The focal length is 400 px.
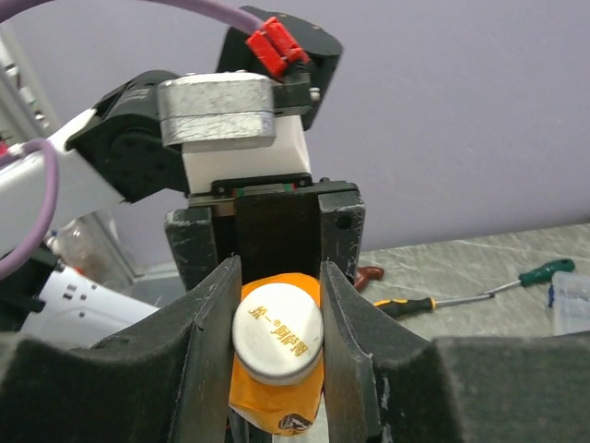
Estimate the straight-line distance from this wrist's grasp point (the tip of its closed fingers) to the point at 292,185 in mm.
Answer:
59

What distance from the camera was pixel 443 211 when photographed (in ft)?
2.352

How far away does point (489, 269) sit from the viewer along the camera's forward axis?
671mm

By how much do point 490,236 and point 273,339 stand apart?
70.6cm

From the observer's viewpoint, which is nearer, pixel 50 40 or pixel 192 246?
pixel 192 246

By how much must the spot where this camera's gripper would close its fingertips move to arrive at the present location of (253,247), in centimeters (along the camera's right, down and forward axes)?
(-1.5, -0.5, 4.6)

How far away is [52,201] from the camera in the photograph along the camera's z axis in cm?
26.2

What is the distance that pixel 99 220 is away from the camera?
27.12 inches

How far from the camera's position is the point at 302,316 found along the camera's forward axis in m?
0.130

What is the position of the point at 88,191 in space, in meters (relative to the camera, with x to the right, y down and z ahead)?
(-0.142, -0.020, 0.273)

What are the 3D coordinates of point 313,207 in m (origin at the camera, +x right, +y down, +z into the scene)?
(0.009, -0.007, 0.190)

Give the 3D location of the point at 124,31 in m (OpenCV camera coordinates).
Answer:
(-0.226, -0.251, 0.526)

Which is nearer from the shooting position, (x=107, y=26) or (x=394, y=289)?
(x=107, y=26)

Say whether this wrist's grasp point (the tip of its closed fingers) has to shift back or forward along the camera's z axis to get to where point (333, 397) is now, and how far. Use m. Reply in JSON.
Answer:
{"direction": "back", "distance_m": 0.057}

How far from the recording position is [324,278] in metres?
0.125

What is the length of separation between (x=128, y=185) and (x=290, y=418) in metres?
0.185

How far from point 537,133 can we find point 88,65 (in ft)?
2.233

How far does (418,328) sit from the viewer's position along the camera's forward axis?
0.614 meters

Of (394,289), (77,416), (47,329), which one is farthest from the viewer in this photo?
(394,289)

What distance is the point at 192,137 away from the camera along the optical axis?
0.145 m

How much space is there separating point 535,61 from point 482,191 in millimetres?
222

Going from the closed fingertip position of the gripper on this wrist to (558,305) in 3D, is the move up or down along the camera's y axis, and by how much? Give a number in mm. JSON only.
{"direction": "down", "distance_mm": 100}

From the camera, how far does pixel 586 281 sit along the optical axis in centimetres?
58.0

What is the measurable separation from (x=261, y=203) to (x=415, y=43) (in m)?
0.452

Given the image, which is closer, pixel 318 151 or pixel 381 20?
pixel 381 20

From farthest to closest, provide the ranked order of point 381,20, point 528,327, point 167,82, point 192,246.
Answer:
point 528,327
point 381,20
point 192,246
point 167,82

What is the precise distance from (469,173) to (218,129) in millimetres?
616
